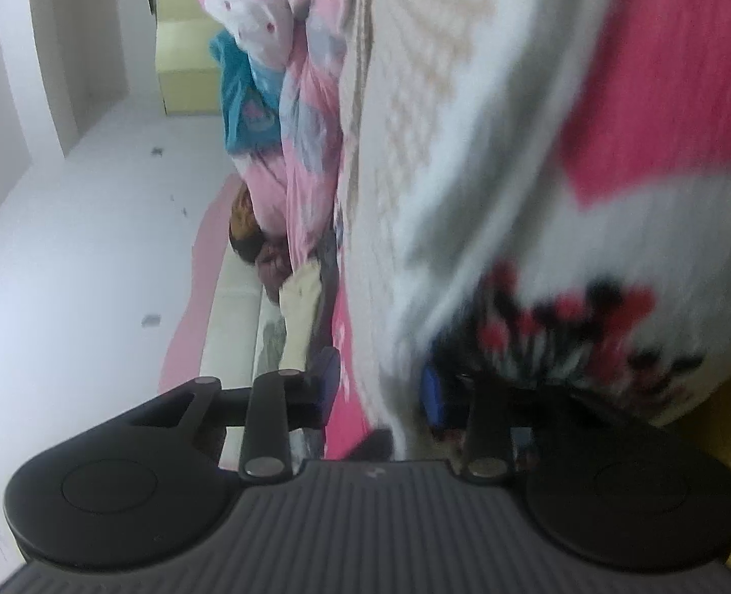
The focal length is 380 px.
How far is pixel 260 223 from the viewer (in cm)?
115.7

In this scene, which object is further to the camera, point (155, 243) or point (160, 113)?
point (160, 113)

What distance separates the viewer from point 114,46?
2.022 metres

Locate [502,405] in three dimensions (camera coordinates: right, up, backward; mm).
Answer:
(31, -25, -80)

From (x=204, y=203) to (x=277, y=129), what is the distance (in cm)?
103.8

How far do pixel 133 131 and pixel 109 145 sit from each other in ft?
0.677

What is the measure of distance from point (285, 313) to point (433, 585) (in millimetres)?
923

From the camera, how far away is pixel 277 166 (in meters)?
1.043

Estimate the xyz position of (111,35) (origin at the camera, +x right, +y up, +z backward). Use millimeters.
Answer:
(-2039, 2009, -1925)

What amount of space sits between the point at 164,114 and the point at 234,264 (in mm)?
1695

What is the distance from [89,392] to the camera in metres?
1.140

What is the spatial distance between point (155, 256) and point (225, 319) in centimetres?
57.2

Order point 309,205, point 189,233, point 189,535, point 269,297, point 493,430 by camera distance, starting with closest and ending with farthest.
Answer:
point 189,535, point 493,430, point 309,205, point 269,297, point 189,233

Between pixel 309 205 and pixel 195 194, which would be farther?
pixel 195 194

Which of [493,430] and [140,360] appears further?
[140,360]

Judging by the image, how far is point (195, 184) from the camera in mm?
1858

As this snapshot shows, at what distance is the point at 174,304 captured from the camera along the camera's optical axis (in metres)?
1.436

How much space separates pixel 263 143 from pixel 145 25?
231.0 centimetres

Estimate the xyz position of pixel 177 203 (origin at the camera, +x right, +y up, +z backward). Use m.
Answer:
(-0.983, 0.473, -1.762)

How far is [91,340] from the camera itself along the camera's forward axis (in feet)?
4.153

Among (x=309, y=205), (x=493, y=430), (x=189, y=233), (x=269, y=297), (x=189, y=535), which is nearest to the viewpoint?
(x=189, y=535)

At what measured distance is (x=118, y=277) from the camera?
4.808 ft

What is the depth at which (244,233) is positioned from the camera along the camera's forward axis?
1.244 m
